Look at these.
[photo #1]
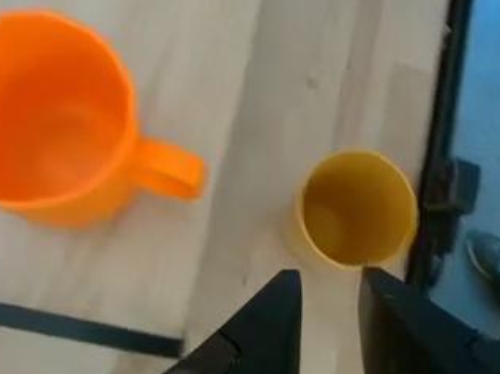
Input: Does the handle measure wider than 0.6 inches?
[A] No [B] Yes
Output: [B] Yes
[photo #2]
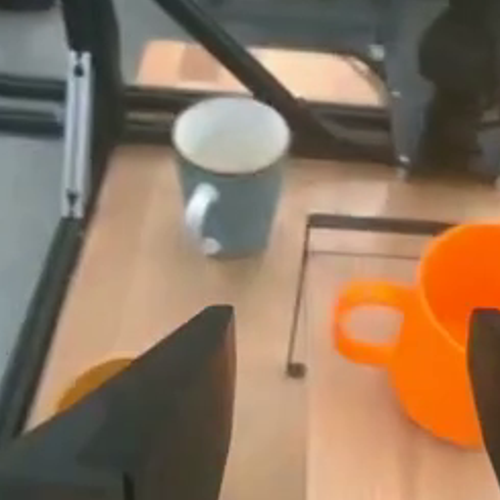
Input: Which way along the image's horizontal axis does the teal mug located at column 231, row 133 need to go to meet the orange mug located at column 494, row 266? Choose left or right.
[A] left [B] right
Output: [B] right
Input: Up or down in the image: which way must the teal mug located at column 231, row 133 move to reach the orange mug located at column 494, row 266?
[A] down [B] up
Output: [A] down
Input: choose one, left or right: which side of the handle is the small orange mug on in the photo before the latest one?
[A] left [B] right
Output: [A] left
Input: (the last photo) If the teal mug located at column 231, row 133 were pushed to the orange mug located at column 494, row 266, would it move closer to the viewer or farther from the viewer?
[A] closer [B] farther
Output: [A] closer
